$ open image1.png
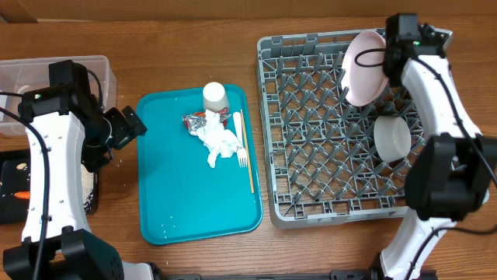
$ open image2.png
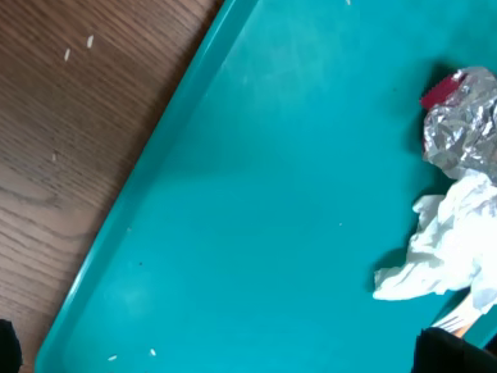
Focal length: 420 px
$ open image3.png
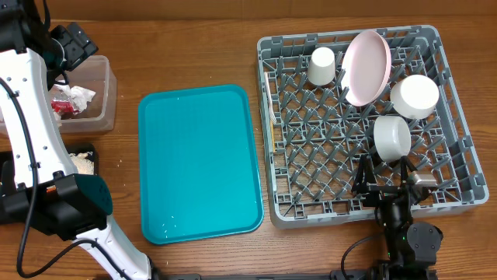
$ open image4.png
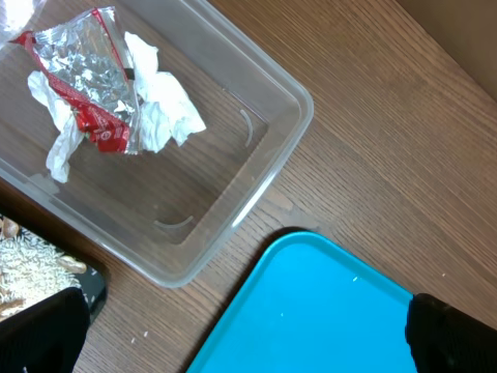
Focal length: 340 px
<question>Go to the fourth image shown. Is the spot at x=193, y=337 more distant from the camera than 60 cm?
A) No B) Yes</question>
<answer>A)</answer>
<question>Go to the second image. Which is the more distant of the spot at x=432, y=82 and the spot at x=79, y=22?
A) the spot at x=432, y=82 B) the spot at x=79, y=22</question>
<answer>A)</answer>
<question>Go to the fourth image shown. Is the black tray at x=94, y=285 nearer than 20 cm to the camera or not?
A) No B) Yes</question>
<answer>A)</answer>
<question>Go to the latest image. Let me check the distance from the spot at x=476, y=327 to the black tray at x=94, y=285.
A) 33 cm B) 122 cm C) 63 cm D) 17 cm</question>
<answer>A)</answer>
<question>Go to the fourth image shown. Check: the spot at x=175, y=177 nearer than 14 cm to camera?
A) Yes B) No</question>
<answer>B)</answer>
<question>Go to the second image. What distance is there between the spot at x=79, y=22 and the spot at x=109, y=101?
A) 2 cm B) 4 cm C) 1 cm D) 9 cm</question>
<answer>B)</answer>
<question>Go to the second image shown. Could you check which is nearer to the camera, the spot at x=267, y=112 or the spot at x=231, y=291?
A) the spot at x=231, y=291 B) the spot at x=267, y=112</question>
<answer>B)</answer>
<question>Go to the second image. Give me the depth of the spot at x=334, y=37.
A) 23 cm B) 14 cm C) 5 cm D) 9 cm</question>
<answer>A)</answer>
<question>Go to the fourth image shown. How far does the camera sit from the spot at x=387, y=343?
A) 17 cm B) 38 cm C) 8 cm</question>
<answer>B)</answer>
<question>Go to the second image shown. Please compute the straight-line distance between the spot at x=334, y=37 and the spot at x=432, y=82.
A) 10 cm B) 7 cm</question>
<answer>B)</answer>
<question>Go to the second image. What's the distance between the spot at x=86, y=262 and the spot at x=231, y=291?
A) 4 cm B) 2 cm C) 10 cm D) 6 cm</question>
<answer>C)</answer>
